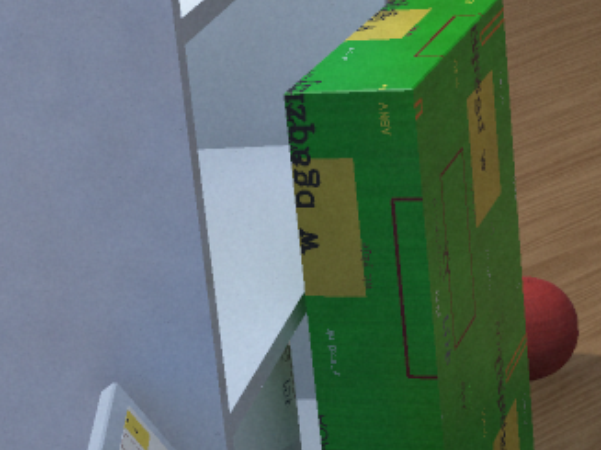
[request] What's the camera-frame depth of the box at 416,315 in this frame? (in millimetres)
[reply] The box at 416,315 is at a depth of 903 mm.
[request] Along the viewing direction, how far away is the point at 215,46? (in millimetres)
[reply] The distance between the camera and the point at 215,46 comes out to 1183 mm.
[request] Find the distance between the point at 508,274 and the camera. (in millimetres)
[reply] The depth of the point at 508,274 is 1051 mm.
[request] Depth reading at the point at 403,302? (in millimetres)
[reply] The camera depth at the point at 403,302 is 903 mm.
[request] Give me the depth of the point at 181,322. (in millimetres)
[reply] From the lens, the point at 181,322 is about 790 mm away.
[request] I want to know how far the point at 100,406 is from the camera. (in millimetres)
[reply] From the viewpoint of this photo, the point at 100,406 is 776 mm away.
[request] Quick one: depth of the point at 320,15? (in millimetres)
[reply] The distance between the lens and the point at 320,15 is 1164 mm.
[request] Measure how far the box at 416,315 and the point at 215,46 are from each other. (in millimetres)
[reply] The vector from the box at 416,315 to the point at 215,46 has a length of 329 mm.
